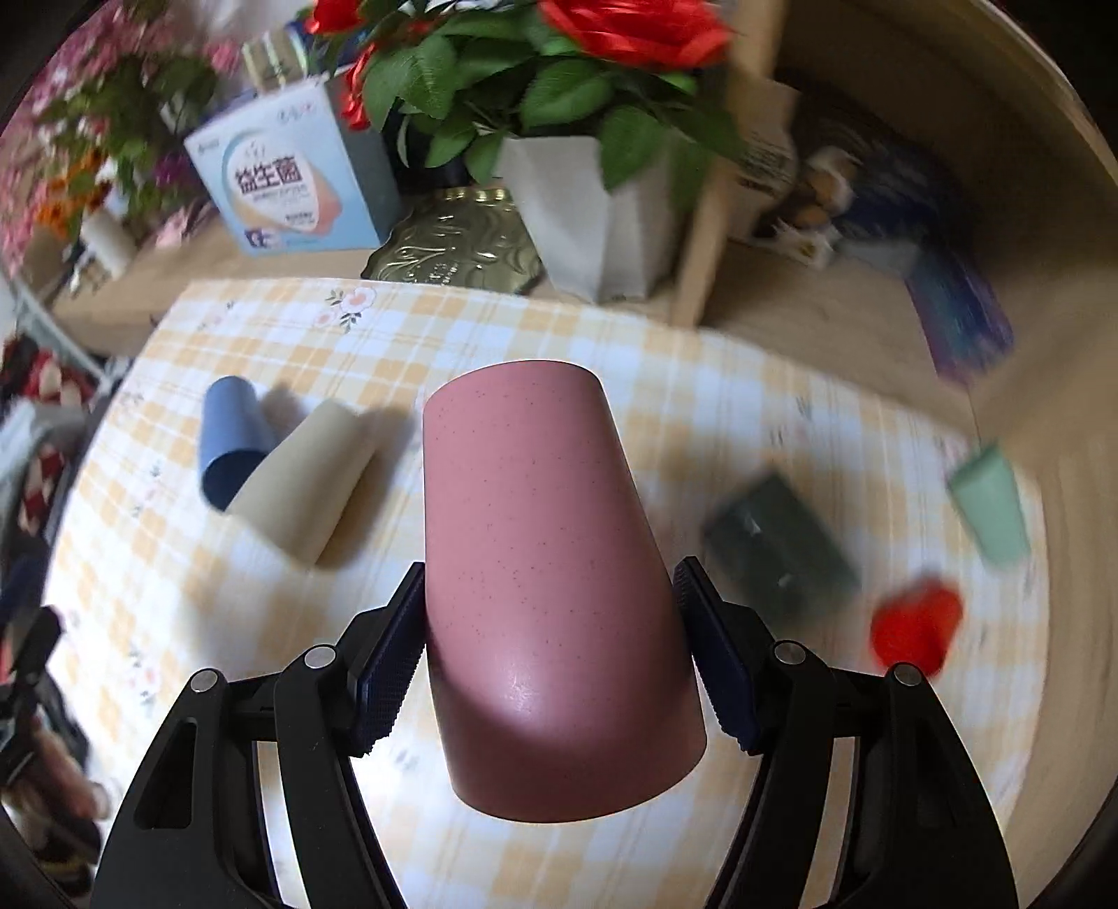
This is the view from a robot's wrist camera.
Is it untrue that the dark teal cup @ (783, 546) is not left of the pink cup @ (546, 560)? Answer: no
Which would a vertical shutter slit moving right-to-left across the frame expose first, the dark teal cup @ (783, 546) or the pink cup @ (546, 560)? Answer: the dark teal cup
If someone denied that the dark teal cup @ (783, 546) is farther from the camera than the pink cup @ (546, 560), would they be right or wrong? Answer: wrong
